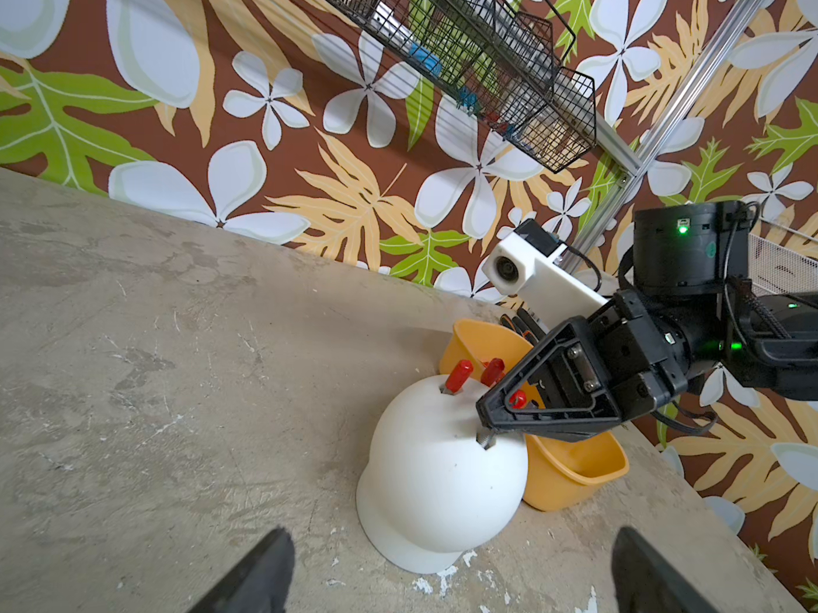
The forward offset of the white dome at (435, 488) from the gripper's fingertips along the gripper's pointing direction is 11.2 centimetres.
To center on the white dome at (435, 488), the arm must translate left.
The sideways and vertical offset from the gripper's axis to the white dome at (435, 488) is 1.4 centimetres left and 10.3 centimetres down.
